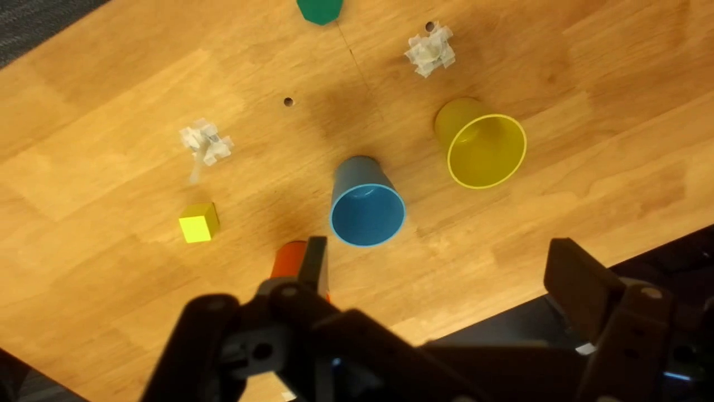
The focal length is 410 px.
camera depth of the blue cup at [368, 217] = 18.1 inches
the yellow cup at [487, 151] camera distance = 17.1 inches
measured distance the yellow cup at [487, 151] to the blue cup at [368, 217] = 5.7 inches
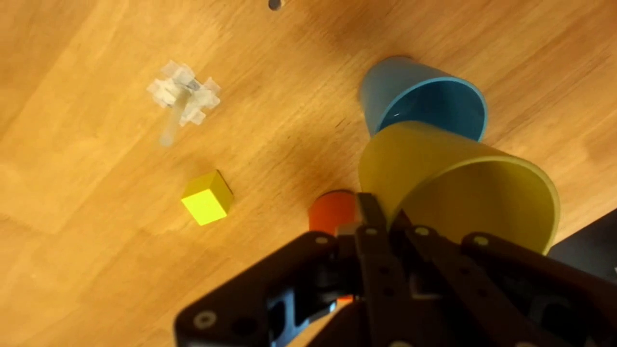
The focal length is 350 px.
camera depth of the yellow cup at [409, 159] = 6.1 inches
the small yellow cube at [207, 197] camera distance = 12.2 inches
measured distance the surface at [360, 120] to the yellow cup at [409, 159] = 6.6 inches
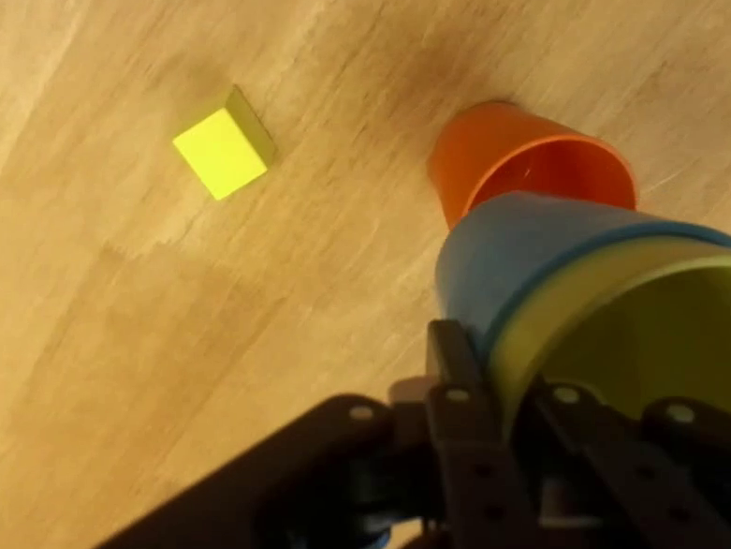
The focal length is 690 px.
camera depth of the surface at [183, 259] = 13.9 inches
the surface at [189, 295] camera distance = 14.4 inches
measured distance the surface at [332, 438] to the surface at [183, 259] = 10.3 inches
